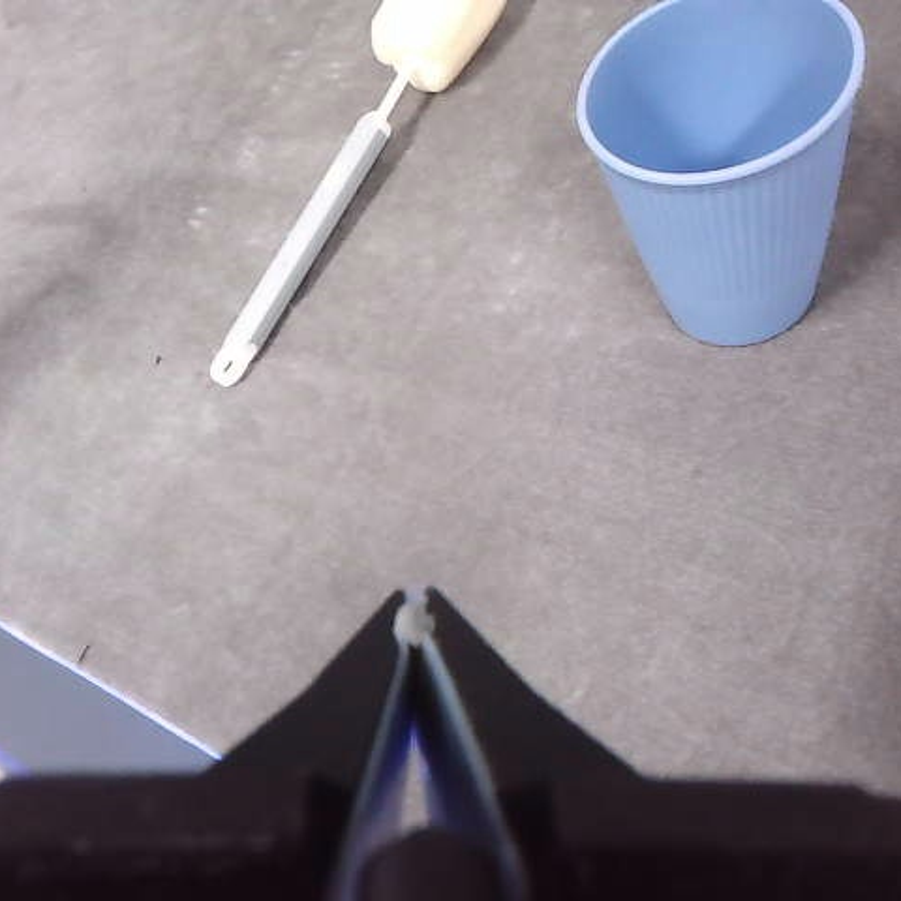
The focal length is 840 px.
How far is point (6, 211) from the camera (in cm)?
59.2
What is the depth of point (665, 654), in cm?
29.2
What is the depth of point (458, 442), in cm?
36.3
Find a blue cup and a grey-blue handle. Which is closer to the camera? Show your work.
Blue cup: at (716, 102), depth ≈ 29.8 cm
Grey-blue handle: at (336, 188), depth ≈ 44.8 cm
Comparison: 29.8 < 44.8
Answer: blue cup
